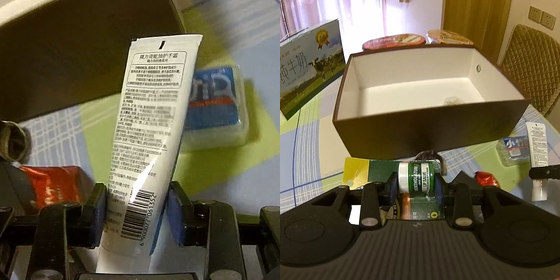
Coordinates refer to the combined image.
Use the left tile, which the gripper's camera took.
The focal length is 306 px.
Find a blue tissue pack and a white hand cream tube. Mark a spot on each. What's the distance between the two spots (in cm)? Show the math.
Blue tissue pack: pixel (214, 105), depth ~ 20.5 cm
White hand cream tube: pixel (151, 128), depth ~ 13.7 cm
Gap in the image plane ~ 4.9 cm
Depth gap = 20.5 - 13.7 = 6.8 cm
Total distance = sqrt(gap in the image plane**2 + depth gap**2) = sqrt(4.9**2 + 6.8**2) = 8.4 cm
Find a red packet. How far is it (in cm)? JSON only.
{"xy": [55, 191], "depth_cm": 21.3}
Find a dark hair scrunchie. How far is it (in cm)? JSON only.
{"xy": [0, 146], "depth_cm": 27.2}
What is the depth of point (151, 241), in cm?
12.7
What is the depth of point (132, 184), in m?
0.133
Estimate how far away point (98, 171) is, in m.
0.252
